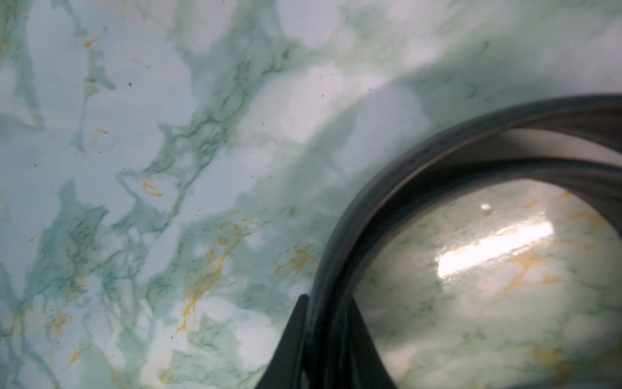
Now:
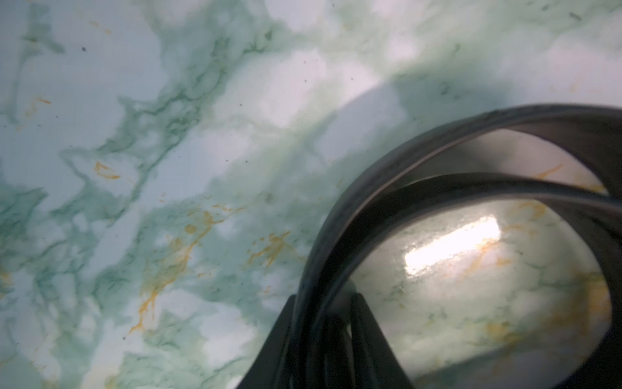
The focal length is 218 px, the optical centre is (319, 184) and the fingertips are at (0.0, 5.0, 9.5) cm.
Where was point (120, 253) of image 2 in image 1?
[165, 262]
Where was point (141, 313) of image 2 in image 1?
[184, 316]
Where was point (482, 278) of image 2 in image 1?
[526, 298]
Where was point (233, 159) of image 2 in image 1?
[258, 175]
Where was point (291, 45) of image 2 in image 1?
[307, 62]
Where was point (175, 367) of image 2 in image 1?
[215, 366]
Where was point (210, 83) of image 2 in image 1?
[234, 105]
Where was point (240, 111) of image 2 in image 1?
[262, 129]
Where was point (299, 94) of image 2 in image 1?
[317, 109]
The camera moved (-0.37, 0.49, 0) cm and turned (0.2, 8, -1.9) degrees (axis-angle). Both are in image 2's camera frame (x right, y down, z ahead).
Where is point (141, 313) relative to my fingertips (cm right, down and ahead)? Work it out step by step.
Match in image 1: (184, 316)
Lens distortion: small, but non-square pixels can throw off triangulation
Depth by eye: about 10.1 cm
Right of the camera: about -8.3 cm
Down from the camera: about 5.6 cm
From the fingertips = (right, down, depth) - fingertips = (-8.3, 5.6, 10.1) - (0.0, 5.0, 9.5) = (-8.3, 0.6, 0.6) cm
Is that point where the fingertips would close? no
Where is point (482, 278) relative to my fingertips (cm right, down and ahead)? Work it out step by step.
Match in image 1: (526, 298)
Lens distortion: small
Without the rotation = (526, 298) rotated by (-0.2, -8, 1.9) degrees = (472, 292)
Shift in y = 292 - 278 = 14 px
Pixels from centre = 292 - 184 = 108 px
Depth = (focal length * move down - pixels from centre * move ahead) / shift = (218 * 0.49 - 108 * 0) / 14 = (106.82 - 0) / 14 = 106.82 / 14 = 7.6 cm
Right of the camera: about 5.7 cm
Down from the camera: about 3.1 cm
From the fingertips = (right, down, depth) - fingertips = (5.7, 3.1, 7.6) - (0.0, 5.0, 9.5) = (5.7, -1.9, -1.9) cm
Is that point where the fingertips would close? no
